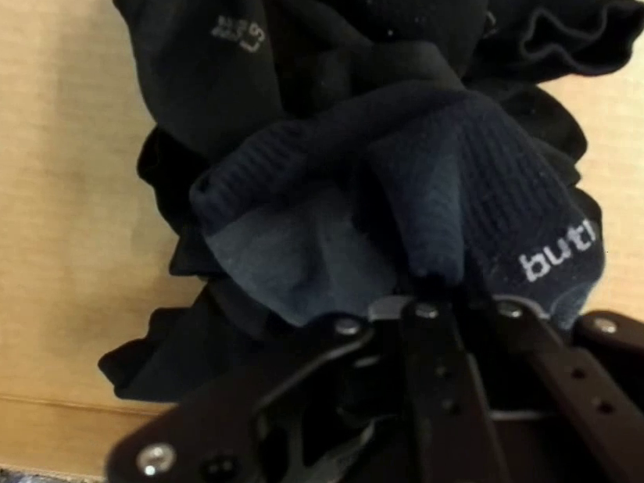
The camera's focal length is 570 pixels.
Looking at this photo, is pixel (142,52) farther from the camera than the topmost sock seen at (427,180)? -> yes
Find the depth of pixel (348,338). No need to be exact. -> 5 inches
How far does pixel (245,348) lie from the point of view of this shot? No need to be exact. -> 9 inches
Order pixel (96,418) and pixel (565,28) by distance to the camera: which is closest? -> pixel (565,28)
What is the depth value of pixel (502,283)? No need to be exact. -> 6 inches
